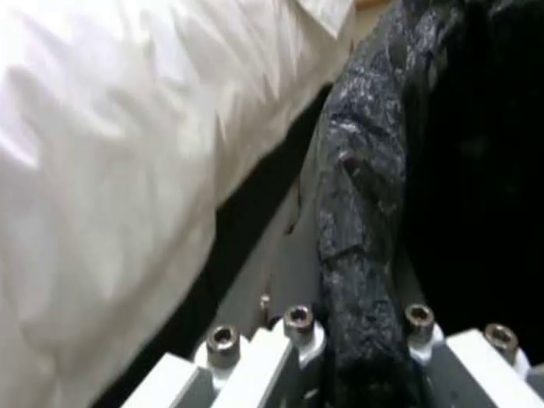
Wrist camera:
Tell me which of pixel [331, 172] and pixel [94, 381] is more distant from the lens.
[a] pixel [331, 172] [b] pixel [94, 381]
b
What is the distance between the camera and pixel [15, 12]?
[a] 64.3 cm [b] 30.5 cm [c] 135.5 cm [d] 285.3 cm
b
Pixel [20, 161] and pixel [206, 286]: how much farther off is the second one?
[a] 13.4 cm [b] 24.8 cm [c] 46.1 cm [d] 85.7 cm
b
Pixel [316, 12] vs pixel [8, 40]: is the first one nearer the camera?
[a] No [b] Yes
a
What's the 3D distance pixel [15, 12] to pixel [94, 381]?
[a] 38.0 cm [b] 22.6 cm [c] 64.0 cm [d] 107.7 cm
b
